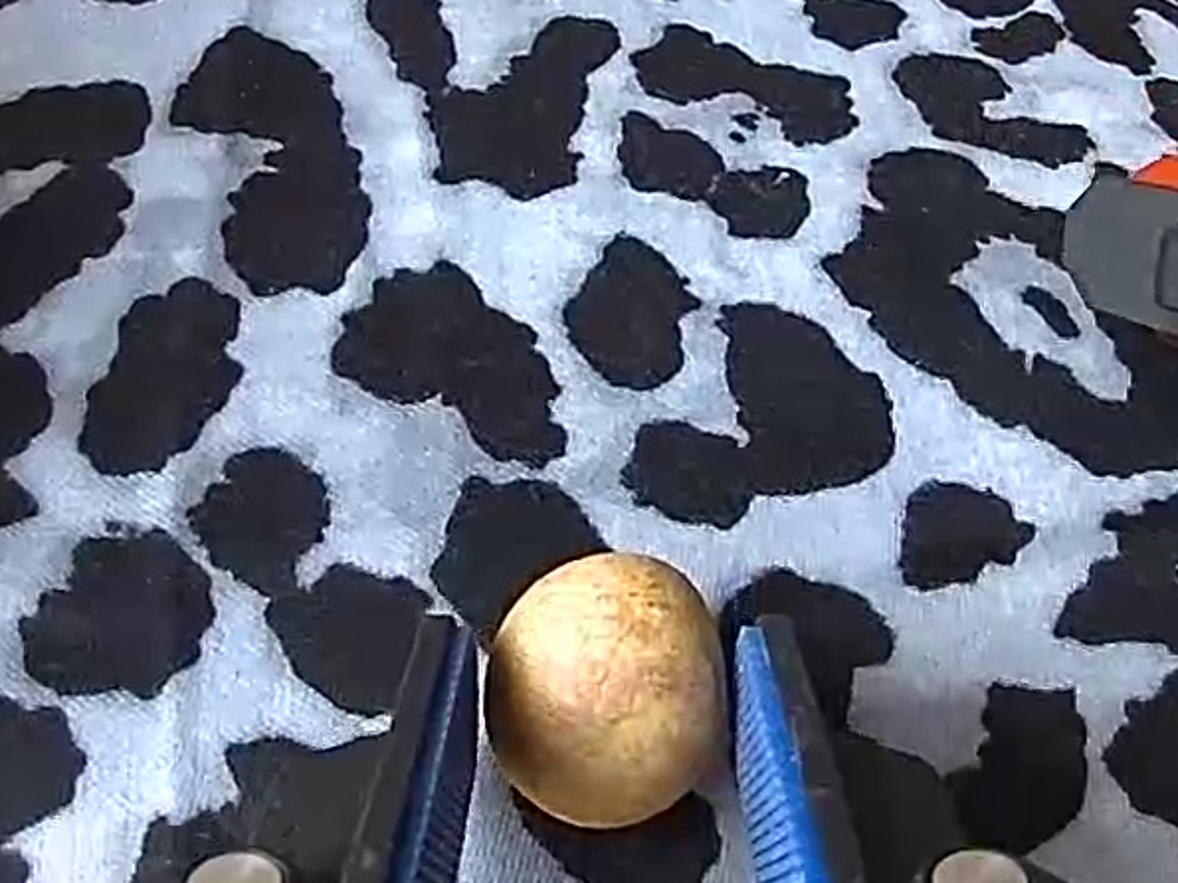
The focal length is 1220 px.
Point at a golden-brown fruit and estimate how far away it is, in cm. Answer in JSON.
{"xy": [602, 713], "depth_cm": 10.8}
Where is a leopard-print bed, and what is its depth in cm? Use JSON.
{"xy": [527, 4], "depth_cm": 22.3}
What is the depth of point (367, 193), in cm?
18.7
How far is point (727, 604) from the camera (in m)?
0.147
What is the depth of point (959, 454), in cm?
16.8
